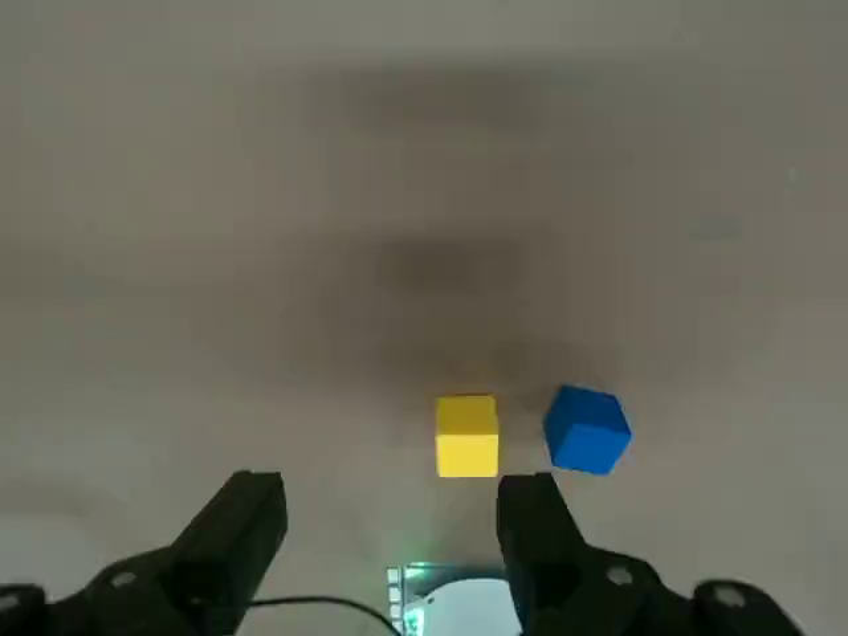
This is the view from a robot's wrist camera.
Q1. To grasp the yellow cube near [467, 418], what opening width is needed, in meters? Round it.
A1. 0.05 m

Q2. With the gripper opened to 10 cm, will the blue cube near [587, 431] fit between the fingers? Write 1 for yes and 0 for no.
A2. 1

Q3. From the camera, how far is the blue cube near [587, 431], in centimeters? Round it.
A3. 39 cm

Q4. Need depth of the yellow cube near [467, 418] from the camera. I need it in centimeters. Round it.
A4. 41 cm

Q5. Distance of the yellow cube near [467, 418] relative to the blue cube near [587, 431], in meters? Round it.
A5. 0.09 m

